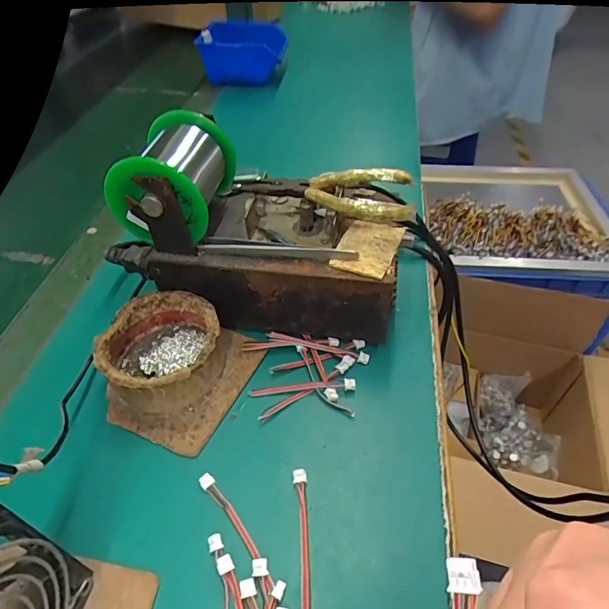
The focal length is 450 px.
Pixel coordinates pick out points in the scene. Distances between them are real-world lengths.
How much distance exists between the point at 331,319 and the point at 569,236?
90.3cm

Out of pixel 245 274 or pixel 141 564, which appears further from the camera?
pixel 245 274

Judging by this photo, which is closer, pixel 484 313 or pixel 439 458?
pixel 439 458

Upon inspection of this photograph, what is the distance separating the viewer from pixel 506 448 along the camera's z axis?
1018 millimetres

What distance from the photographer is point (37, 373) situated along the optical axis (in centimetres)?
33.0

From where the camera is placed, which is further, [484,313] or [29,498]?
[484,313]

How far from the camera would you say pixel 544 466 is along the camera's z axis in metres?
1.017

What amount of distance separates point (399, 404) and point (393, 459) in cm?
4.2

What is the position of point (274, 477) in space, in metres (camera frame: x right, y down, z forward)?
(-0.019, 0.108, 0.279)

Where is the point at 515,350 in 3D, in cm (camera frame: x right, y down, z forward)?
(49.2, 10.7, 103.7)

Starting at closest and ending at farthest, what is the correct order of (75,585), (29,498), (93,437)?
(75,585), (29,498), (93,437)

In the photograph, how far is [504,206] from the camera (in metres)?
1.164

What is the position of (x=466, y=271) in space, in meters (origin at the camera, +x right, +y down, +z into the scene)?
(0.349, -0.071, 0.962)

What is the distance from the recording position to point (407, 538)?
253 millimetres

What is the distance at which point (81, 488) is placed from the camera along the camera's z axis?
27.4cm

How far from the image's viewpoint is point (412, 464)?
28.5 centimetres

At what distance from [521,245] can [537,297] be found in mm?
145

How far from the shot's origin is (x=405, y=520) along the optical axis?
0.261 m

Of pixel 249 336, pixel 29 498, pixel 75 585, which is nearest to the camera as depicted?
pixel 75 585

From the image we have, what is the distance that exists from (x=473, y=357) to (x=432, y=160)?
0.734 meters

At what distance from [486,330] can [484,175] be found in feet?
1.572

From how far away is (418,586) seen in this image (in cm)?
23.7

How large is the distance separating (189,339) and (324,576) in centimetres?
18.6
